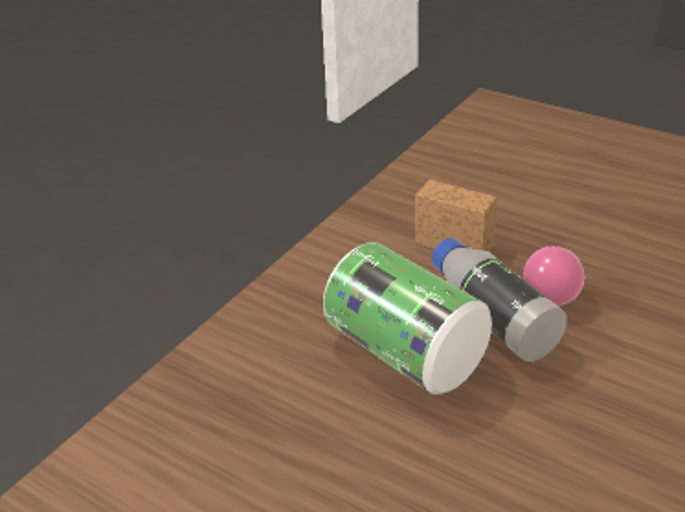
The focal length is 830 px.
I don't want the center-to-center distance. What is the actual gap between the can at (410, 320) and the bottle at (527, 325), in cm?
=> 1.1
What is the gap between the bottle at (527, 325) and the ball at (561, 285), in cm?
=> 0.6
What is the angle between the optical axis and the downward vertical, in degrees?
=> 53
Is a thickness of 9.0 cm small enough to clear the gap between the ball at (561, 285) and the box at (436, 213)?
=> no
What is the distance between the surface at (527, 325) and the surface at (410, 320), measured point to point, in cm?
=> 9.1
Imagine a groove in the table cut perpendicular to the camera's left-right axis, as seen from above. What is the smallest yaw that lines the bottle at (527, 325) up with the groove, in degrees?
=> 29
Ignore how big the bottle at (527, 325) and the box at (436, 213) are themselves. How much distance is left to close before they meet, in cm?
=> 1.7
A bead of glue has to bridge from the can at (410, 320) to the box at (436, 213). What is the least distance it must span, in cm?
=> 8.0
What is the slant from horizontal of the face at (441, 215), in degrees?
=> 90
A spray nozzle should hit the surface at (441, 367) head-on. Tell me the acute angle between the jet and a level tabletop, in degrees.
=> 1
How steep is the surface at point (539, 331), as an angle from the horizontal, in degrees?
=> 89
